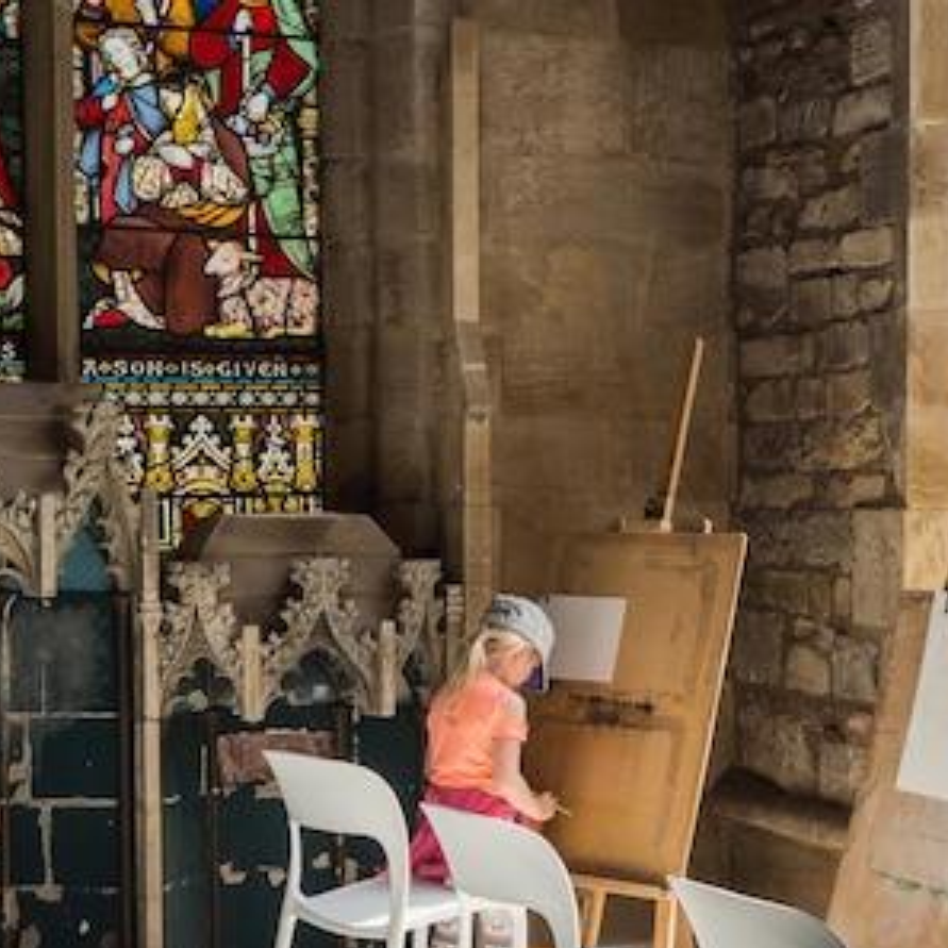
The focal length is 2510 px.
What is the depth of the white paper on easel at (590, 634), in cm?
608.2
